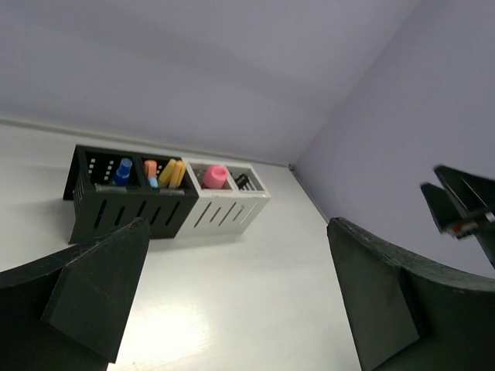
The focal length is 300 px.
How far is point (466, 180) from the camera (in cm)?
38.6
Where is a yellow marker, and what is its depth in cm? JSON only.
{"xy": [164, 179], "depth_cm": 56.4}
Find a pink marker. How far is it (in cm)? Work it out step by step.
Pixel: (215, 177)
Edges: (203, 177), (227, 177)
Size in the image = 227 - 203 = 24 px
Actual size ~ 4.4 cm
Distance from the camera = focal length * actual size / size in the image = 300 * 4.4 / 24 = 55.0 cm
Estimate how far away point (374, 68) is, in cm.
93.9
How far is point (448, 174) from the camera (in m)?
0.39
